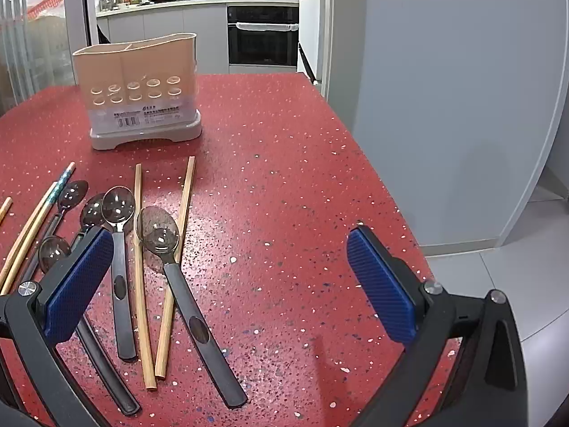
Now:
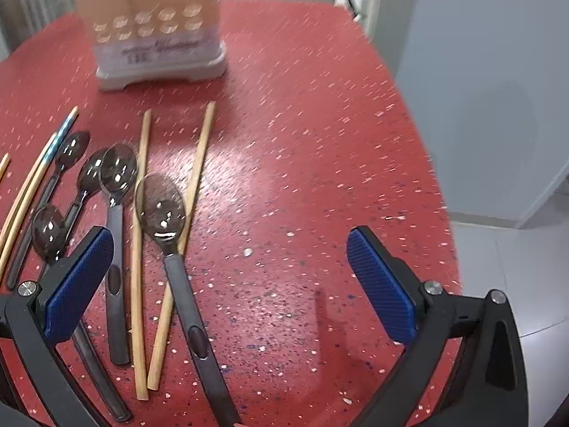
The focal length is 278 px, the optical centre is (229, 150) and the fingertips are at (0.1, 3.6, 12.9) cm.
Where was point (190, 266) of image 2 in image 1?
[186, 274]
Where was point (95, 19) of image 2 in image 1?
[92, 84]
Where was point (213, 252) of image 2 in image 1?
[204, 262]
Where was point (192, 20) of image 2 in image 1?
[175, 87]
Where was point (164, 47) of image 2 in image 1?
[150, 111]
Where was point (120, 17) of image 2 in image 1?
[114, 84]
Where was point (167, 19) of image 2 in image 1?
[153, 86]
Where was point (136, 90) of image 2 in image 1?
[126, 149]
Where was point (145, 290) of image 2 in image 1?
[148, 296]
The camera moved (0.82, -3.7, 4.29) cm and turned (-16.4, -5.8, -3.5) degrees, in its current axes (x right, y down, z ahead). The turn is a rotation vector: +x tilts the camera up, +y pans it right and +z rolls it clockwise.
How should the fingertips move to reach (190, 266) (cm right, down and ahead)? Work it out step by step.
Match in image 1: (186, 274)
Lens distortion: small
With the camera's turn undone = (186, 274) rotated by (16.4, 5.8, 3.5) degrees = (212, 185)
Shift in y = 185 - 266 = -81 px
Pixels from centre = 185 - 150 = 35 px
Depth = (focal length * move down - pixels from centre * move ahead) / shift = (278 * (-3.7) - 35 * 4.29) / (-81) = (-1028.6 - 150.15) / (-81) = -1178.75 / (-81) = 14.6 cm
Right of the camera: about -2.2 cm
Down from the camera: about 6.6 cm
From the fingertips = (right, down, depth) - fingertips = (-2.2, 6.6, 14.6) - (0.1, 3.6, 12.9) = (-2.3, 3.0, 1.7) cm
Would closing now pinch that exact spot? no
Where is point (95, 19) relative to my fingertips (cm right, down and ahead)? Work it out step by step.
Match in image 1: (92, 84)
Lens distortion: too large to triangulate
Estimated depth: about 22.7 cm
Right of the camera: about -13.2 cm
Down from the camera: about -12.8 cm
From the fingertips = (right, down, depth) - fingertips = (-13.2, -12.8, 22.7) - (0.1, 3.6, 12.9) = (-13.3, -16.4, 9.8) cm
Would closing now pinch that exact spot? no
